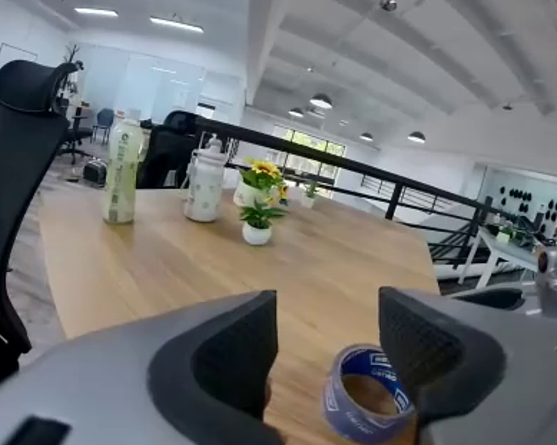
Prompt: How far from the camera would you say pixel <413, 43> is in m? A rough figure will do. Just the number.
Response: 2.4

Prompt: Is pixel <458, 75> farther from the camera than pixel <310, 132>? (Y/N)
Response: N.

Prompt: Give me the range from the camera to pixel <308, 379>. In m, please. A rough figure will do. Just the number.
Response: 0.2

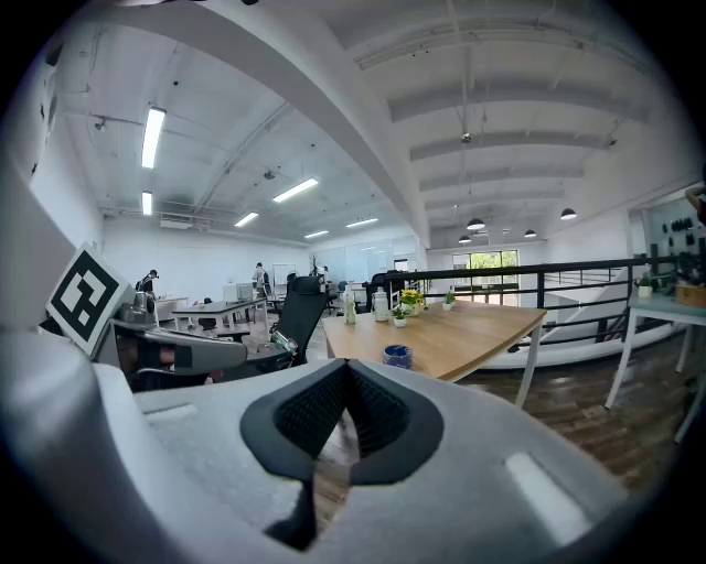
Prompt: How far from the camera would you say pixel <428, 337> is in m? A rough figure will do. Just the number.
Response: 0.6

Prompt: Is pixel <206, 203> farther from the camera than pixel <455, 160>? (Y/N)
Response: Y.

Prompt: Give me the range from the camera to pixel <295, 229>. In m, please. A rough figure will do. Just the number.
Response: 6.4

